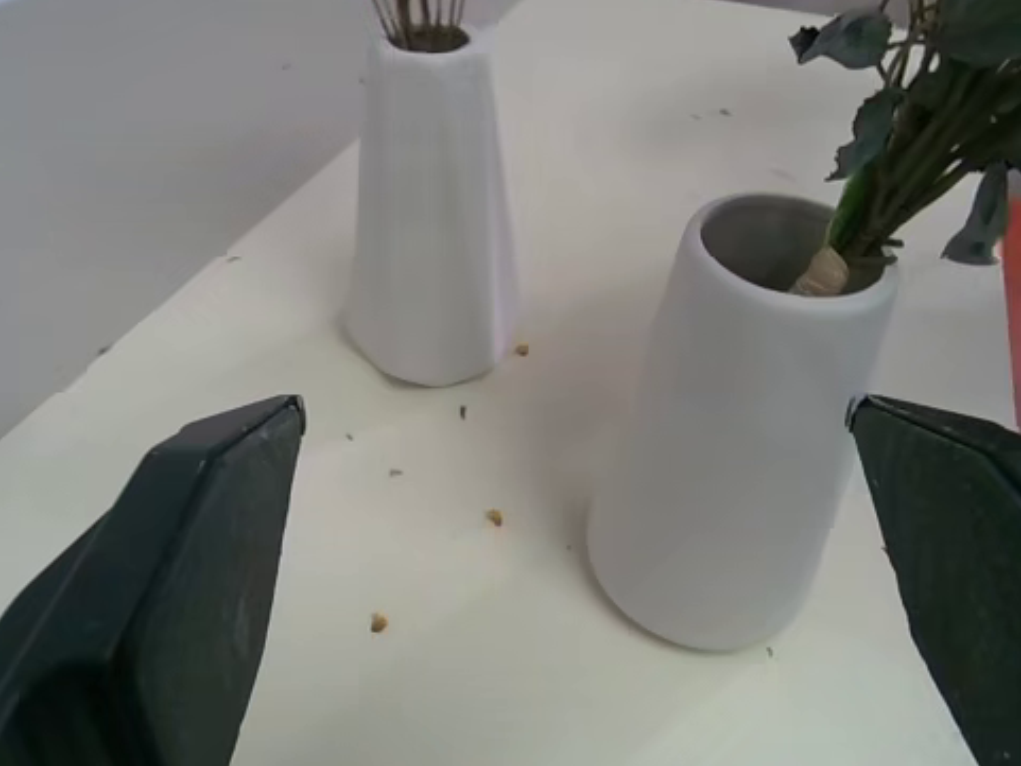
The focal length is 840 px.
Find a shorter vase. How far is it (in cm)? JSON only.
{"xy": [733, 423], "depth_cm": 22.5}
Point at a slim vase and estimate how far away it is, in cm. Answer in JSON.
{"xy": [434, 202], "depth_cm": 32.3}
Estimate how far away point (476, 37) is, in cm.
30.7
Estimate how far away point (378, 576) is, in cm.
30.4
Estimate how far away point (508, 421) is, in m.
0.365
